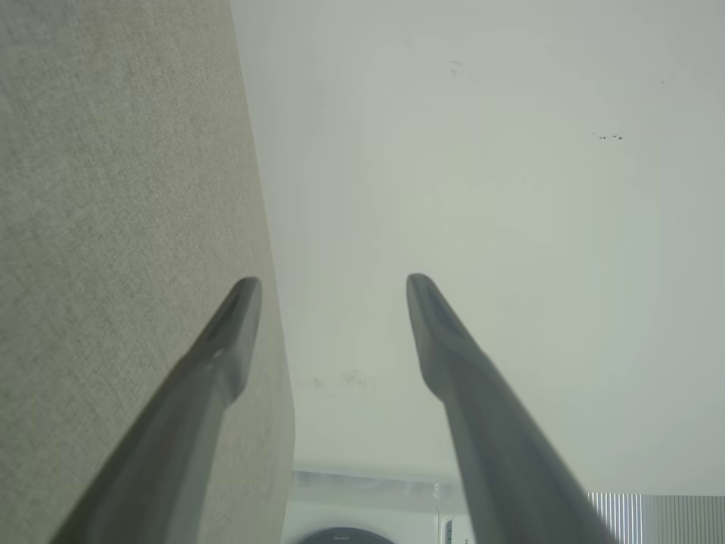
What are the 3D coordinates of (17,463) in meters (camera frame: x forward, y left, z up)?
(0.125, 0.125, -0.070)

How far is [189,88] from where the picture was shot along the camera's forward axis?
20.7 cm

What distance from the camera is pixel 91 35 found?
136 millimetres

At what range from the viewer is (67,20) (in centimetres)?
12.5

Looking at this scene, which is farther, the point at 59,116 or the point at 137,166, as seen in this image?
the point at 137,166

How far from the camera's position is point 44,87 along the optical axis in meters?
0.12

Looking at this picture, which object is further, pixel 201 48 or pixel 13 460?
pixel 201 48

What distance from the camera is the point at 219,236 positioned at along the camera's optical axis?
258 mm

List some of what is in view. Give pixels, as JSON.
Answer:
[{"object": "white appliance", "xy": [353, 522]}]

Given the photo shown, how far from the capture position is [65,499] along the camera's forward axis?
0.479 feet

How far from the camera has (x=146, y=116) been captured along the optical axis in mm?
172

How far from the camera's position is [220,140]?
9.83 inches

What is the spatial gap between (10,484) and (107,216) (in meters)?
0.11

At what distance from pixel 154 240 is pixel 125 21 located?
102mm

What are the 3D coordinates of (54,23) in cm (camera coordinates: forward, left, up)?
(12.0, 11.1, 9.0)

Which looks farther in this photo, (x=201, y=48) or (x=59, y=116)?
(x=201, y=48)

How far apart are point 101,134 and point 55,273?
61 millimetres

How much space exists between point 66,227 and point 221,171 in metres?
0.13
